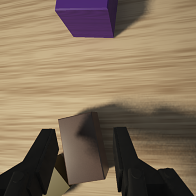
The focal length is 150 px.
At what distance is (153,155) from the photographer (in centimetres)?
13.3

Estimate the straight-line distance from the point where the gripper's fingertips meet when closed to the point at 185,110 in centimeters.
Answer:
9.5

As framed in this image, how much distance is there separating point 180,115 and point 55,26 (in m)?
0.163

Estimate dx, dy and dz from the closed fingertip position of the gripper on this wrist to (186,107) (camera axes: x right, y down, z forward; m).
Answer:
(0.090, -0.020, 0.028)

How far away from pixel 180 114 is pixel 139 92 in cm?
4.2

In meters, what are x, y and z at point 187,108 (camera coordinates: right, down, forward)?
(0.081, 0.009, 0.131)

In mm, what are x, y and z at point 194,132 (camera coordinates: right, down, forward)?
(85, 31, 128)

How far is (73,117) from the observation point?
12.6cm

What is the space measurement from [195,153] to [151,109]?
0.052m

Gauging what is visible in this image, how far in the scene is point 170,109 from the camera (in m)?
0.134

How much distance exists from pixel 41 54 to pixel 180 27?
0.148m

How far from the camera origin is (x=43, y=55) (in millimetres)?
168

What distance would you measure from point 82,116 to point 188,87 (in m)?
0.100

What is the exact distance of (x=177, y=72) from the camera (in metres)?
0.136

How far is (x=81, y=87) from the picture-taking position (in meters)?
0.154

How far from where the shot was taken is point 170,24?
143 mm

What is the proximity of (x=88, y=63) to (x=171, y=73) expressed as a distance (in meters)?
0.082

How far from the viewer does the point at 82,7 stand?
0.114 metres

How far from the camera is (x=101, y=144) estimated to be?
13.3 centimetres

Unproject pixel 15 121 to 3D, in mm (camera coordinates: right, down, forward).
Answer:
(-92, 26, 166)
